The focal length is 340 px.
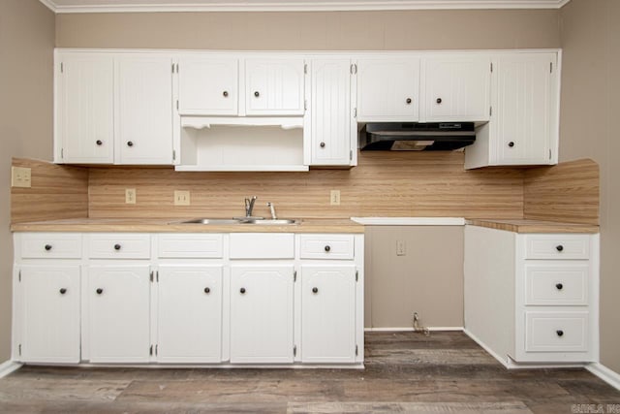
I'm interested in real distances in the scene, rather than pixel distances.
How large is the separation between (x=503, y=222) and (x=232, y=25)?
7.39 ft

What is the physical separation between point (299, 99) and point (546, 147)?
1.72 meters

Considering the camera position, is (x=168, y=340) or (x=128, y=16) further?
(x=128, y=16)

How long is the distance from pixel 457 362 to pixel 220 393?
1438 mm

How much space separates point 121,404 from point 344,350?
1191 mm

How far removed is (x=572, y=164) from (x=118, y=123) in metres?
3.01

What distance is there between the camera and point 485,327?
2.29 m

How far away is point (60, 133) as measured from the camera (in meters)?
2.29

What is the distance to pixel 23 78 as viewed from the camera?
206cm

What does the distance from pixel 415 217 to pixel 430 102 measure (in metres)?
0.86

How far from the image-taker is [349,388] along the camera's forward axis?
1824 millimetres

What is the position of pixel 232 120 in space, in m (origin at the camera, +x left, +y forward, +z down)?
(0.53, 2.32, -0.60)

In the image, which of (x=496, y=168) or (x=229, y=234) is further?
(x=496, y=168)

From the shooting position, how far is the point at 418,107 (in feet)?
7.52

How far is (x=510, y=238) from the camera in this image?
2.02 metres

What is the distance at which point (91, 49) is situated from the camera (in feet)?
7.47

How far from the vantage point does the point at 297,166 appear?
91.7 inches

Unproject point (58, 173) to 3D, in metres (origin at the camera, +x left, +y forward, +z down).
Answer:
(1.75, 2.34, -0.24)

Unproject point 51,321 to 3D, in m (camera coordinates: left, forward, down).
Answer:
(1.52, 1.97, 0.67)

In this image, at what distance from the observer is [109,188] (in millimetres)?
2625
